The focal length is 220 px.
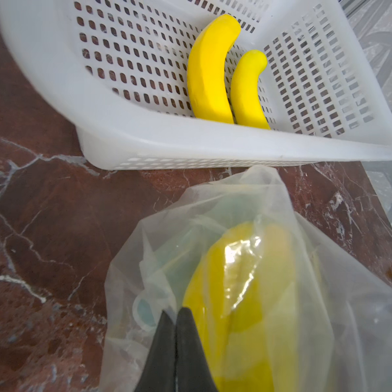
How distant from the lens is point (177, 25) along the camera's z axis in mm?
254

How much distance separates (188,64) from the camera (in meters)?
0.217

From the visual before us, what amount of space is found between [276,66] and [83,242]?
342 millimetres

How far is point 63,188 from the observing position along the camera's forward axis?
0.455 ft

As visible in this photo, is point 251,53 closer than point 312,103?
Yes

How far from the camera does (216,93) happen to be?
8.18 inches

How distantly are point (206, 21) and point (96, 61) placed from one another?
185mm

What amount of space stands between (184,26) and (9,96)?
0.691ft

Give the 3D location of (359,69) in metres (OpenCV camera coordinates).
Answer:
(0.191, -0.140, 0.276)

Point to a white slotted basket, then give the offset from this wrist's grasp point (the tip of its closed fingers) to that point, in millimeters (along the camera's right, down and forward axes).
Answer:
[171, 136], offset (1, -67, -29)

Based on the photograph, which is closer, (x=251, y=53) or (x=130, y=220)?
(x=130, y=220)

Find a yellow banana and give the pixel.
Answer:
(238, 288)

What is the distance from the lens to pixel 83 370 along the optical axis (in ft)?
0.388

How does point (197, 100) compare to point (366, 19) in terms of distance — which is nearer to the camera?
point (197, 100)

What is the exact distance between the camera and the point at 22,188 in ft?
0.410

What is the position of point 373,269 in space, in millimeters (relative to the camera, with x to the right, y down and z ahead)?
(279, 108, 373)

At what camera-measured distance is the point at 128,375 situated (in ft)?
0.406

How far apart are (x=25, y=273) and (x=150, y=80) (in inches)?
6.97

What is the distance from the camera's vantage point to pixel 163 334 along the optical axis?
3.03 inches
